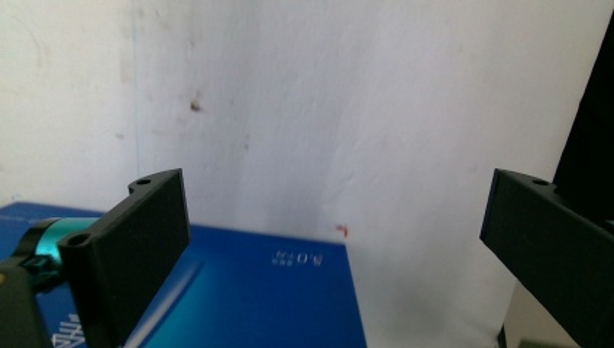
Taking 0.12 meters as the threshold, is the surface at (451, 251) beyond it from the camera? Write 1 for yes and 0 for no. 1
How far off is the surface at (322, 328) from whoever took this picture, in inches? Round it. approximately 6 inches
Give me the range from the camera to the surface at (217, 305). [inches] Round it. approximately 6 inches
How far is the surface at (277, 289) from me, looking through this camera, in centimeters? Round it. approximately 18 centimeters
